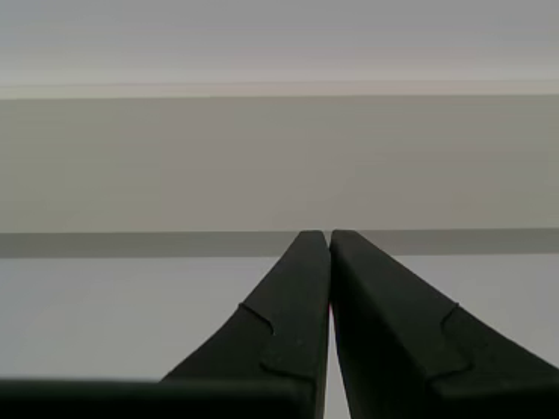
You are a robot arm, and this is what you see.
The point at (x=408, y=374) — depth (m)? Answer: 0.06 metres
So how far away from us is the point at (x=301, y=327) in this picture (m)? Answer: 0.07 metres
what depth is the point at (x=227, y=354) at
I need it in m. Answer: 0.06 metres
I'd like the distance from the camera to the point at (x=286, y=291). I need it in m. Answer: 0.08 metres
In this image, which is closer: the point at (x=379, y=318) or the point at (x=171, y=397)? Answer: the point at (x=171, y=397)
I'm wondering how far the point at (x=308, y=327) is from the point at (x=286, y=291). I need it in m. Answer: 0.01 metres
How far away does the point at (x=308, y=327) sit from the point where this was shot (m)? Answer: 0.07 metres
